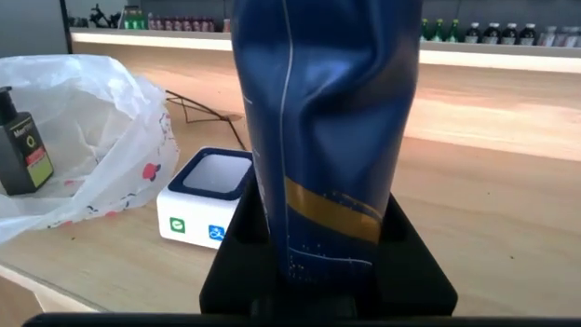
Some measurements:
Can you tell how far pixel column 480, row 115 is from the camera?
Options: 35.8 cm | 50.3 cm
50.3 cm
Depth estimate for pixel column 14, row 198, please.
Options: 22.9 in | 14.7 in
14.7 in
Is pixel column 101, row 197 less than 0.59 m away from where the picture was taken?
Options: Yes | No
Yes
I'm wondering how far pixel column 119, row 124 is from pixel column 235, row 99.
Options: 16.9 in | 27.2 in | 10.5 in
10.5 in
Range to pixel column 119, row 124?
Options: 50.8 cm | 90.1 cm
50.8 cm
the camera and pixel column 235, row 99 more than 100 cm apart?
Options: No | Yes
No
